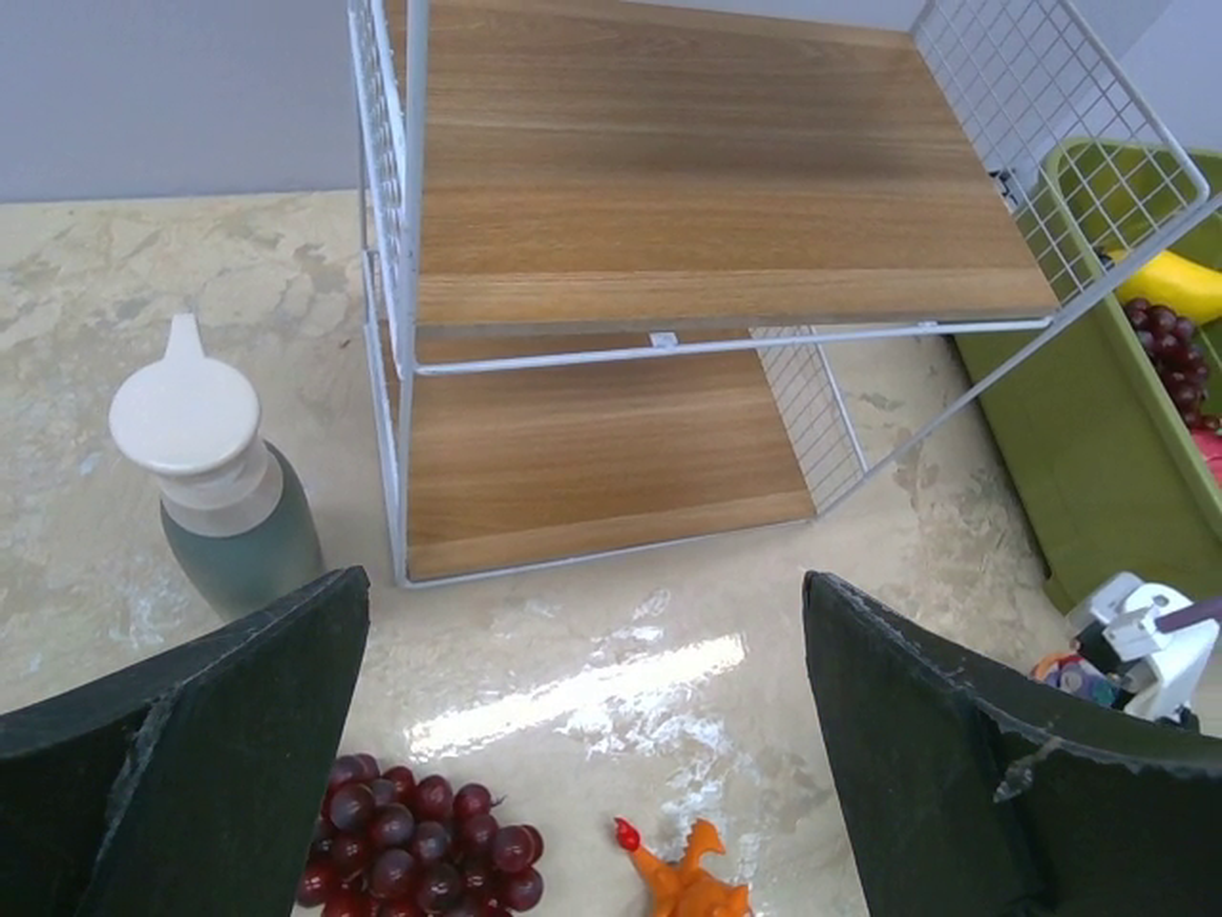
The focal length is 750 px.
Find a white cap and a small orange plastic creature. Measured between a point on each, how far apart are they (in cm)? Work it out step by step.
White cap: at (184, 411), depth ≈ 26.0 cm
Small orange plastic creature: at (684, 889), depth ≈ 39.9 cm
Gap in the image plane ≈ 31.1 cm
Depth gap = 39.9 - 26.0 = 13.9 cm
Straight-line distance = √(gap in the image plane² + depth gap²) = √(31.1² + 13.9²) = 34.1 cm
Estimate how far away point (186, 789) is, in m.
0.084
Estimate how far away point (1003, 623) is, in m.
0.564
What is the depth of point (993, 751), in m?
0.074
